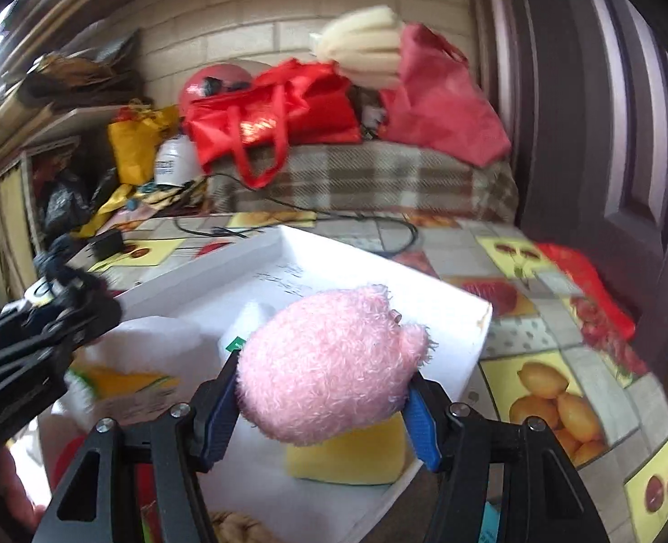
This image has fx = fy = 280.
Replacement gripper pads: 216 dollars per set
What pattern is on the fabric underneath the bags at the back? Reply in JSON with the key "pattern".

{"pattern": "plaid"}

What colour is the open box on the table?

It's white.

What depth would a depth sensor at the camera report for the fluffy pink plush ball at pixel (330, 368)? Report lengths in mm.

85

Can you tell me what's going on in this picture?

A black gripper holds a fluffy pink object above an open white box on a table with a food-patterned covering, with bags piled up behind.

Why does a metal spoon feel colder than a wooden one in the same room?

Metal conducts heat away from your hand faster than wood does.

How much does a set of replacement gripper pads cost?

216 dollars

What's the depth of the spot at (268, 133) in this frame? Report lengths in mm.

517

